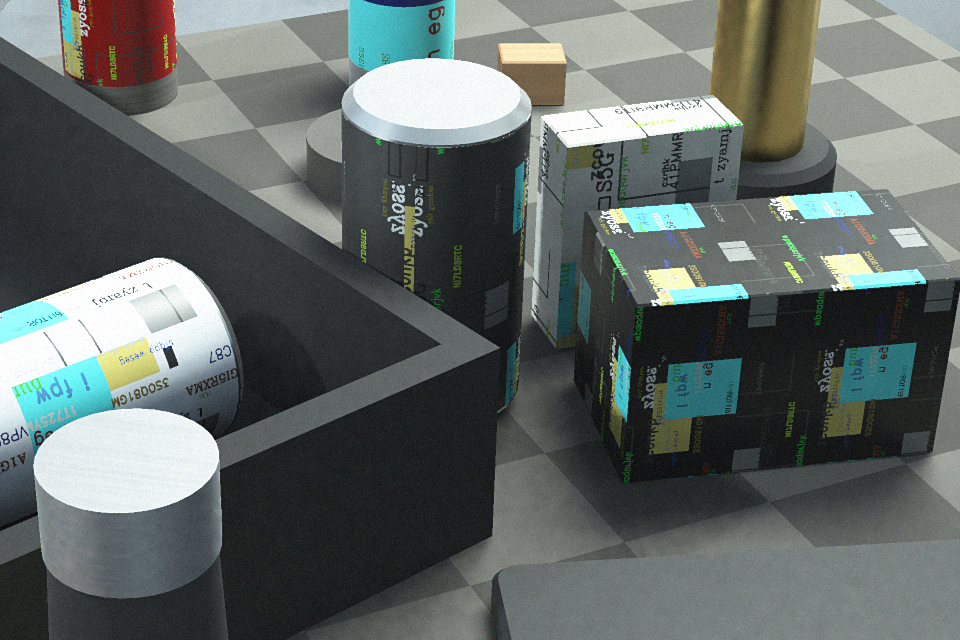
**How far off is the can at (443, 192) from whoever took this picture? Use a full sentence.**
The range from the camera to the can at (443, 192) is 0.712 metres.

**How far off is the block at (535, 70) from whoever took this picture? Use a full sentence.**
The range from the camera to the block at (535, 70) is 0.999 metres.

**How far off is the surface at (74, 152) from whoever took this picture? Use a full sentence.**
The range from the camera to the surface at (74, 152) is 0.829 metres.

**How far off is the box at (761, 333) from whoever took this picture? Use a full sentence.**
The range from the camera to the box at (761, 333) is 0.721 metres.

